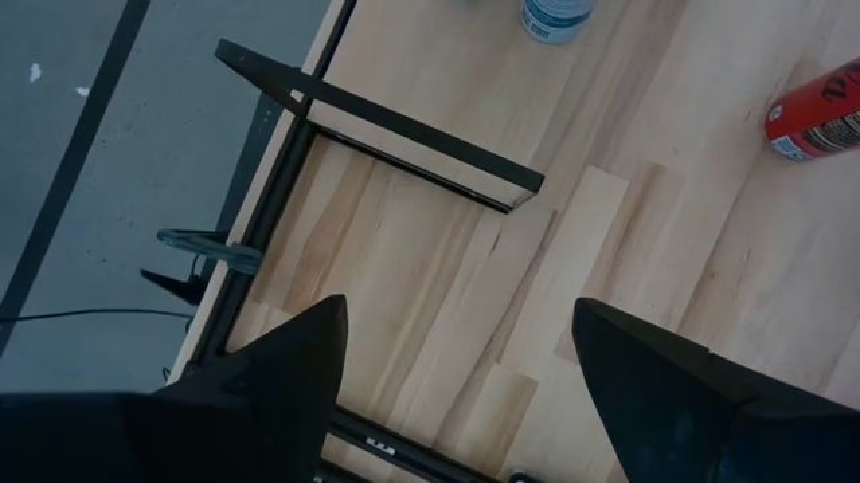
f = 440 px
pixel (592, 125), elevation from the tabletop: 0.0 centimetres
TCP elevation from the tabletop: 30.5 centimetres
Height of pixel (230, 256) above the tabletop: 3.5 centimetres
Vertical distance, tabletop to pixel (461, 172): 4.5 centimetres
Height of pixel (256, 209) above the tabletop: 1.7 centimetres
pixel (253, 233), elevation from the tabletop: 1.5 centimetres
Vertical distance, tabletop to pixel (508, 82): 4.4 centimetres
